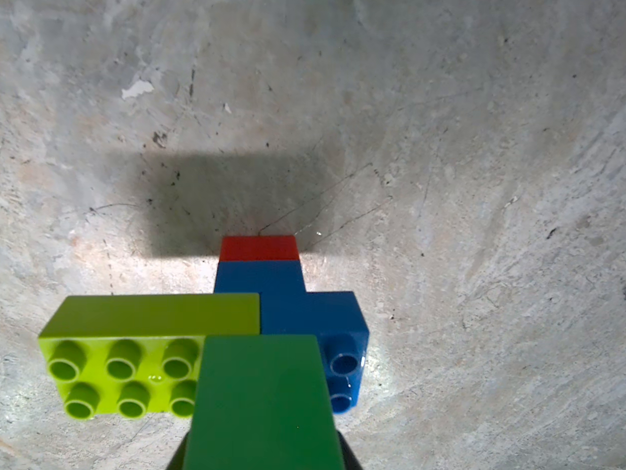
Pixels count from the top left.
**Question:** Is it the surface at (219,129) or the surface at (205,353) that's closer to the camera? Answer in JSON.
**Answer:** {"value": "surface at (205,353)"}

**Question:** Please determine whether the surface at (151,213) is closer to the camera than the surface at (266,350). Answer in JSON.
**Answer:** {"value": false}

**Question:** Is distance camera to the surface at (174,66) smaller than 7 cm? Answer in JSON.
**Answer:** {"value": false}

**Question:** Judging by depth only, is the surface at (505,301) nearer to the viewer than the surface at (510,101)? Answer in JSON.
**Answer:** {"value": false}

**Question:** How far apart are the surface at (219,129) and the surface at (205,353) in real space, point to point? I need it in centimeters. No need to be exact. Answer in JSON.
**Answer:** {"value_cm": 8}

